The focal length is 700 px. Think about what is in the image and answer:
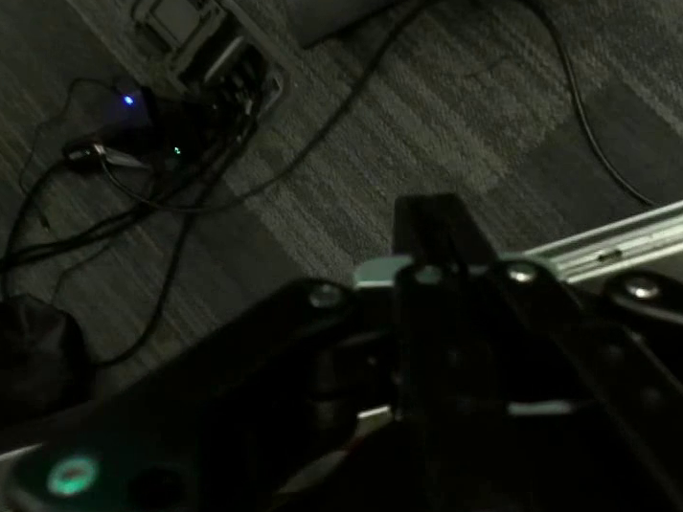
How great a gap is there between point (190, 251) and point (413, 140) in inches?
18.35

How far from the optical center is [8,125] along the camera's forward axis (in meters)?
1.412

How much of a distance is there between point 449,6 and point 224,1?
0.401 m

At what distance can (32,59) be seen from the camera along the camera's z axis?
1.381 m

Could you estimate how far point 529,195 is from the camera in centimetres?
110.4

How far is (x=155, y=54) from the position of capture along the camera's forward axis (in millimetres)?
1270

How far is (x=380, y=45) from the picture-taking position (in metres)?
1.155

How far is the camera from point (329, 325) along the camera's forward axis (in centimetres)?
11.0

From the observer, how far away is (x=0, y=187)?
4.669ft

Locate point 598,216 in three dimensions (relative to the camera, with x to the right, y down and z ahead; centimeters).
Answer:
(39.1, -6.1, 107.2)

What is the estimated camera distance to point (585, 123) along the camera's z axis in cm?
104.2

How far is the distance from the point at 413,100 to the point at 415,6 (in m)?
0.154

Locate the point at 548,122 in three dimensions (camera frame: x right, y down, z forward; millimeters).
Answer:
(321, -207, 1084)

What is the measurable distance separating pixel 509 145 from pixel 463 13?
0.738ft

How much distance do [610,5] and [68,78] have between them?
983 millimetres

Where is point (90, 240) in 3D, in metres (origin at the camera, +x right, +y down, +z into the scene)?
(-0.498, -0.031, 1.393)

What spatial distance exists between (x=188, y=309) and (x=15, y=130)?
519 mm

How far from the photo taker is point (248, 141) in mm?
1252
